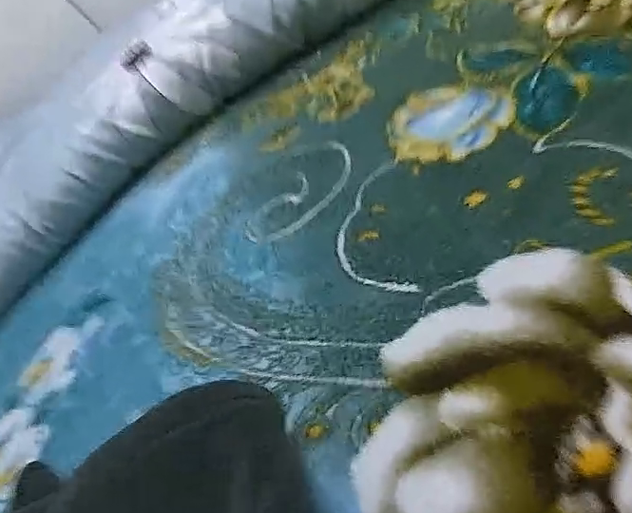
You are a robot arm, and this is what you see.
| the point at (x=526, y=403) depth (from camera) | 17.0cm |
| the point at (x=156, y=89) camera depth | 49.2cm |
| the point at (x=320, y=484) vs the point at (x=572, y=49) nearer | the point at (x=320, y=484) |
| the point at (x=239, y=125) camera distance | 46.8cm |
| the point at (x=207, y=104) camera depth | 50.2cm |
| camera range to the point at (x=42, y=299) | 49.6cm |
